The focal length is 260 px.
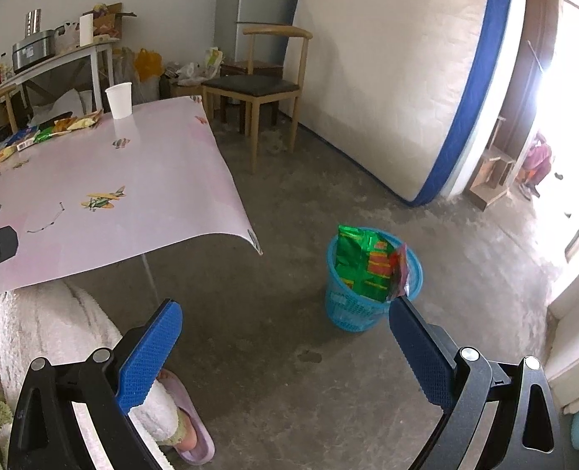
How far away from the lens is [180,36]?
5.410 ft

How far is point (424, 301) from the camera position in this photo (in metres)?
0.809

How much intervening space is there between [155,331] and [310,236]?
89.3 centimetres

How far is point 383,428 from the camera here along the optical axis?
1.669 ft

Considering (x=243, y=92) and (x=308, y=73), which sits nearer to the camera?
(x=243, y=92)

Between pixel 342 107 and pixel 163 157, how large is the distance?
48.54 inches

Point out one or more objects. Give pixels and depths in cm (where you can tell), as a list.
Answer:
- mattress (397, 80): 98.9 cm
- wooden chair (262, 80): 113.2 cm
- blue mesh trash basket (346, 311)

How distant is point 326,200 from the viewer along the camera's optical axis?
113.4cm

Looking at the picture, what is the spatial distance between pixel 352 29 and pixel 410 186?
0.936 metres

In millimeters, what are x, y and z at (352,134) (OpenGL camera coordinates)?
(359, 567, -1340)

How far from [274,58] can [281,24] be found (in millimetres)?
309

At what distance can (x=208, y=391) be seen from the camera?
53.7 centimetres

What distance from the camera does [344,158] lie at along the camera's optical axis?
4.728 ft

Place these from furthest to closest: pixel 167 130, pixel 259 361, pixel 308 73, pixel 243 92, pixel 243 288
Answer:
pixel 308 73 → pixel 243 92 → pixel 243 288 → pixel 259 361 → pixel 167 130

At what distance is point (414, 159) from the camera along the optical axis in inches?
42.36

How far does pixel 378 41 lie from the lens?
96.8 centimetres

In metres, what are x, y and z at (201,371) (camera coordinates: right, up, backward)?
(-0.227, -0.356, -0.571)

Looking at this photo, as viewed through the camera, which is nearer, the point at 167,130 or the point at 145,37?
the point at 167,130
